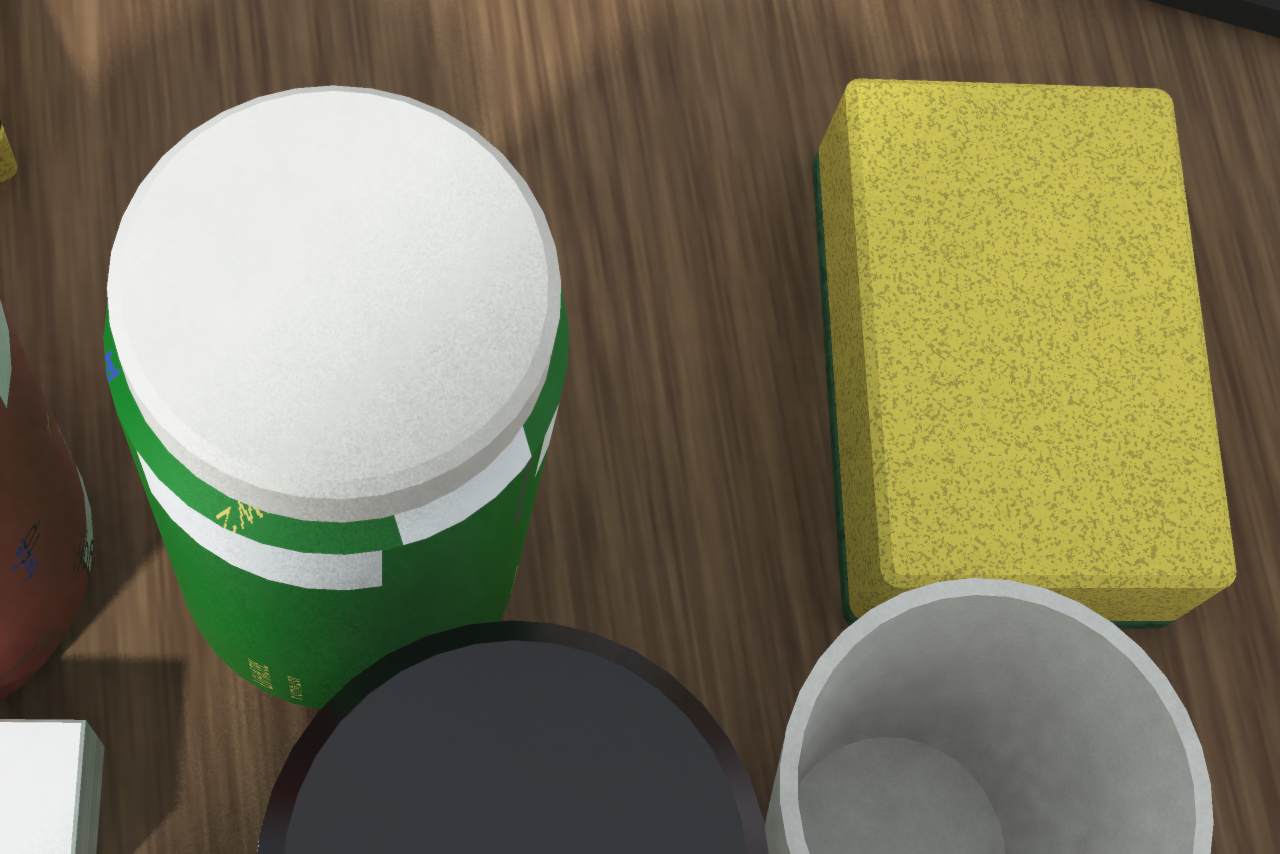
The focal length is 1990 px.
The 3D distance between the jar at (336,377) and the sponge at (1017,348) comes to 17.4 cm.
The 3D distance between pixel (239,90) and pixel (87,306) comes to 6.0 cm.
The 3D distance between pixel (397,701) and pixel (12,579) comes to 9.0 cm.
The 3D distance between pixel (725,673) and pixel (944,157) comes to 11.6 cm.
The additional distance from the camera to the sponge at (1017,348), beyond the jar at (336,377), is 12.8 cm.
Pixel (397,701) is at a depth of 28.8 cm.
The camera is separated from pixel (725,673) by 40.9 cm.
